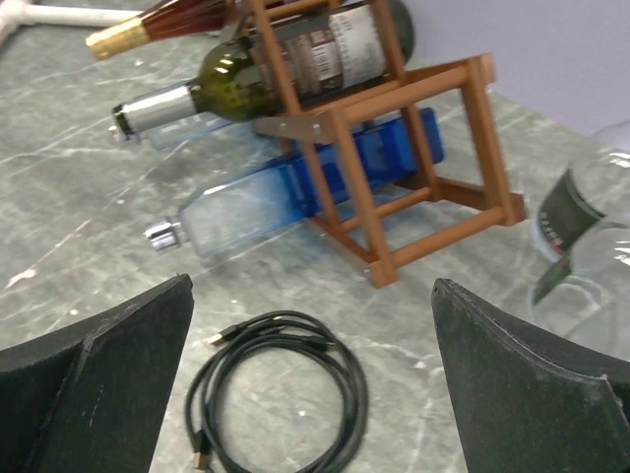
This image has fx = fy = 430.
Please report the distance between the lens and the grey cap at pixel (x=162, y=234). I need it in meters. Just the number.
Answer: 0.407
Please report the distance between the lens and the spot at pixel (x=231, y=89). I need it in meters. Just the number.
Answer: 0.387
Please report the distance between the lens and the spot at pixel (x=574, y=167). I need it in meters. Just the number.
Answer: 0.387
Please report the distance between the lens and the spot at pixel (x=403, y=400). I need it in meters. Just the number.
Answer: 0.401
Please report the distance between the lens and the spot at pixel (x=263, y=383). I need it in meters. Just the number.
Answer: 0.415
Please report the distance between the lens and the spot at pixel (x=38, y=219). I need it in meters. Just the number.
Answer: 0.523
